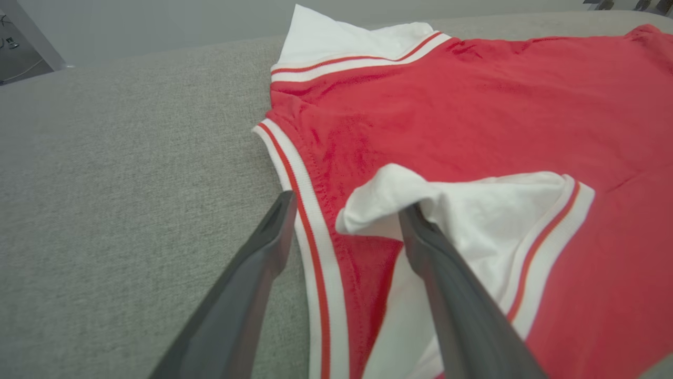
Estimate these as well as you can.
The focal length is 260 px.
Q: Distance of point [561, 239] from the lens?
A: 116 mm
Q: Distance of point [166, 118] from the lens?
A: 175 mm
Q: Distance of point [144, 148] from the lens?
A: 159 mm
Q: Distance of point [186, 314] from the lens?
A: 108 mm
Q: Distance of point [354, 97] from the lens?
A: 180 mm
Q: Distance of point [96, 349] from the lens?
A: 99 mm
